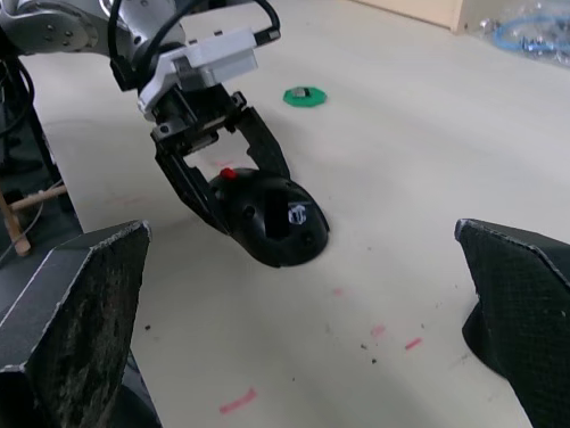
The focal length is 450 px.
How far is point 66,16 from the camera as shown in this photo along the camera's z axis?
0.959 feet

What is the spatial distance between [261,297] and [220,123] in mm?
127

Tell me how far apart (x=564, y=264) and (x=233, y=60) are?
0.231m

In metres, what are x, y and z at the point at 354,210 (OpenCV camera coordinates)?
(0.051, -0.003, 0.339)

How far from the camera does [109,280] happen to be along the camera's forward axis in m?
0.077

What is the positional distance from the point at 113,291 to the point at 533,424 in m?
0.078

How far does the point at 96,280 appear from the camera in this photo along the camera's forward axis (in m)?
0.072

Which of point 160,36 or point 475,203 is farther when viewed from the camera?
point 475,203

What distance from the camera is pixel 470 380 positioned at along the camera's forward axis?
23.0 centimetres

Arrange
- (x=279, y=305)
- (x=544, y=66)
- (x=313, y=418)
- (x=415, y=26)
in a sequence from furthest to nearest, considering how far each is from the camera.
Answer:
1. (x=415, y=26)
2. (x=544, y=66)
3. (x=279, y=305)
4. (x=313, y=418)

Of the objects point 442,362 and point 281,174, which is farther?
point 281,174

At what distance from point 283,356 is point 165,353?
0.211ft

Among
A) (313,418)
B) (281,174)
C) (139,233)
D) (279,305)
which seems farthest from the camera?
(281,174)

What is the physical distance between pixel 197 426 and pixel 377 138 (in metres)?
0.306

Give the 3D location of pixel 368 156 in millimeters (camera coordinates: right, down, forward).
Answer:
(73, -51, 400)

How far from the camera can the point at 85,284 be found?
68 mm

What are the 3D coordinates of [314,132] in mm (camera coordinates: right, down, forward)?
(28, -79, 436)

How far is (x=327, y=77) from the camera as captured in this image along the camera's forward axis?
0.548 m

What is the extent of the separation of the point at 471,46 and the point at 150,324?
602 millimetres

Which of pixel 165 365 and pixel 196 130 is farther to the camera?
pixel 196 130

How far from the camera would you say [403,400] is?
221 millimetres

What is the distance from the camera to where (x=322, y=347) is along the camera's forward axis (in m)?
0.245

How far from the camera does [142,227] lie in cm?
10.0
